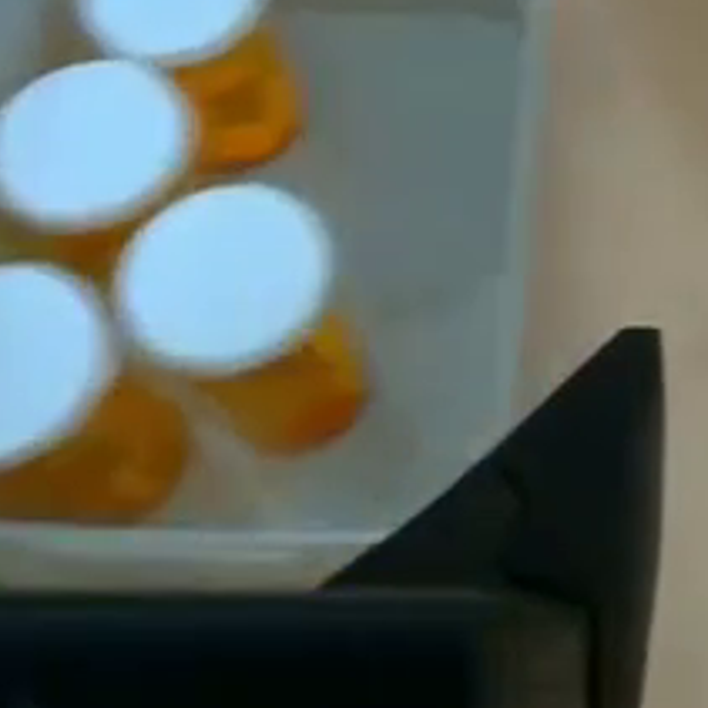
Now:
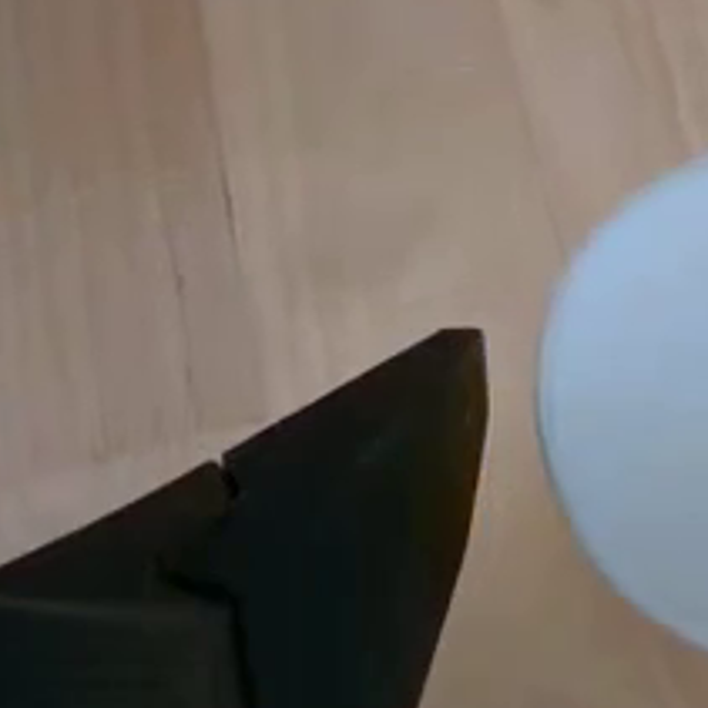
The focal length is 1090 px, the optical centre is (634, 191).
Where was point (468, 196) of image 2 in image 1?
out of view
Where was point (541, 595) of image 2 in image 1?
out of view
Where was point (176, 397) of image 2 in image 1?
out of view
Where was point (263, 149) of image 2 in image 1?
out of view
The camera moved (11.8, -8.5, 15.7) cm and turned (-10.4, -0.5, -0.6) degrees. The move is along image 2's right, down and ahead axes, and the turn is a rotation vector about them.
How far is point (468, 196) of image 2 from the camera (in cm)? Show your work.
In image 1: out of view, so can't triangulate
Depth by eye ≈ 15.4 cm
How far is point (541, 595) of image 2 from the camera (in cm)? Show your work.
In image 1: out of view, so can't triangulate
Depth by eye ≈ 13.4 cm
